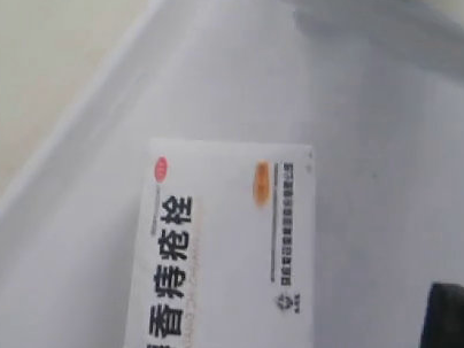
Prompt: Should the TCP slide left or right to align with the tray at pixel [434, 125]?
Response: right

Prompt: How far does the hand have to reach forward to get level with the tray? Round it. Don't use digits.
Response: twelve centimetres

